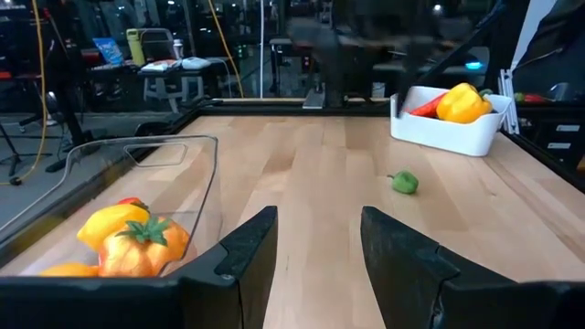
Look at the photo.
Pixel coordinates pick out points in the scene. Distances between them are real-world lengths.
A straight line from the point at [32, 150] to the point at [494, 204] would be 3394 mm long.
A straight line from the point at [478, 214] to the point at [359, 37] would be 273 mm long.
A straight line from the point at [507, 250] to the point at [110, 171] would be 583 mm long.
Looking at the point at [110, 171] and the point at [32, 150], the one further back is the point at [32, 150].
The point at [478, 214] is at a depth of 384 mm.
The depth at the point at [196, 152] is 594 mm.
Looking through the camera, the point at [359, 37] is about 310 mm away.
